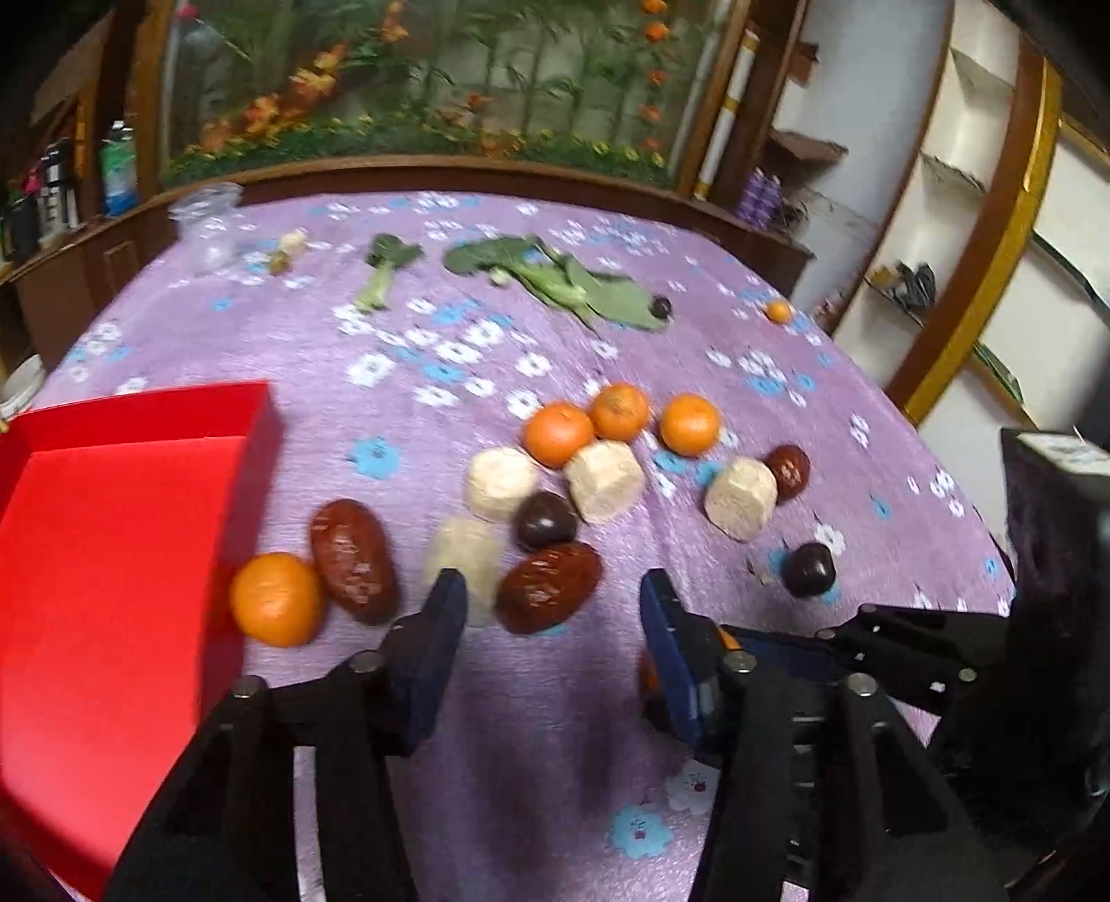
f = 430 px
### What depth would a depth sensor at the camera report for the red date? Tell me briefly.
Depth: 14.1 centimeters.

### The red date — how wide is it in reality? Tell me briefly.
Somewhere near 2.6 centimeters.

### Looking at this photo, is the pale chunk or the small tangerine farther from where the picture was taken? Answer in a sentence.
That's the small tangerine.

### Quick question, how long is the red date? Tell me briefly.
Around 4.3 centimeters long.

